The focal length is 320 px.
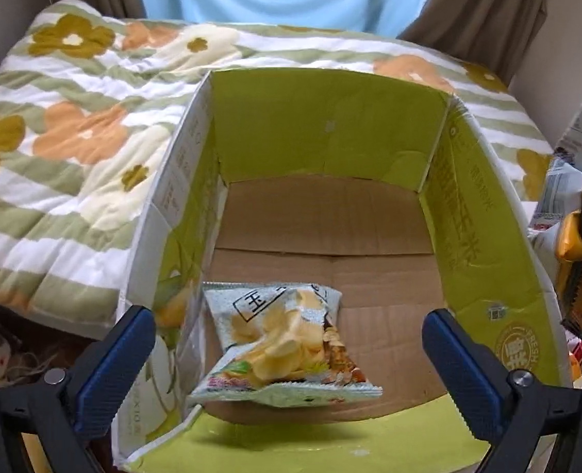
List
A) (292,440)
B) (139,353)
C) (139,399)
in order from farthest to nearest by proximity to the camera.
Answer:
(292,440), (139,399), (139,353)

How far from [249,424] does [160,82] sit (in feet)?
2.844

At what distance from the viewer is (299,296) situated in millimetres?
214

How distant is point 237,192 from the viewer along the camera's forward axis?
1.069ft

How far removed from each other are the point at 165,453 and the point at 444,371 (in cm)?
14.0

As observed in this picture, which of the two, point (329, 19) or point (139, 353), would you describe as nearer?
point (139, 353)

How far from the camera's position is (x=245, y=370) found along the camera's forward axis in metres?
0.179

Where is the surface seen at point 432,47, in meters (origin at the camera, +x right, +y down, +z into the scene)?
(0.624, -0.818, 1.106)

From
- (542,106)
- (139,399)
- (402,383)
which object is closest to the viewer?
(139,399)

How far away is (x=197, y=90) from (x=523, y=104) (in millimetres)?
1407

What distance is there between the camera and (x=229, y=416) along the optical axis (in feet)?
0.694

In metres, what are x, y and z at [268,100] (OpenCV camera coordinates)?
(-0.021, -0.127, 0.278)

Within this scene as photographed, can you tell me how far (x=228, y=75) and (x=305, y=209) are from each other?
0.153 metres

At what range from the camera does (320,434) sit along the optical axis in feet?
0.644

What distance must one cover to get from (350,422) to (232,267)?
0.169 m

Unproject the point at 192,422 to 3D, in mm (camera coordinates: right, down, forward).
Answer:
(-70, 134, 191)

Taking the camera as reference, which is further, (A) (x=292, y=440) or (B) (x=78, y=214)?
(B) (x=78, y=214)

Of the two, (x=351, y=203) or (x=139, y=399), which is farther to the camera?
(x=351, y=203)

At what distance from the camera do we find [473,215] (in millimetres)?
250

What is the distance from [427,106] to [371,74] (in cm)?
6.7

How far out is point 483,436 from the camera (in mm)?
60

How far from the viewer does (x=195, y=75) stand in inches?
30.81

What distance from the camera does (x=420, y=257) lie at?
306 mm
